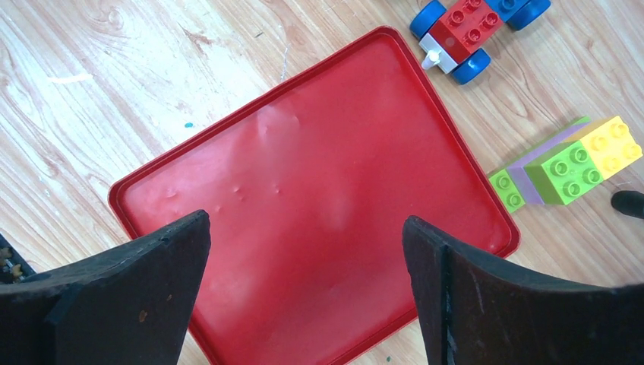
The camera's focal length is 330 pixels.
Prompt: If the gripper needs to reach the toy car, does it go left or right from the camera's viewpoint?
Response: right

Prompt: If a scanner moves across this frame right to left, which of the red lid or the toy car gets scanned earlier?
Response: the toy car

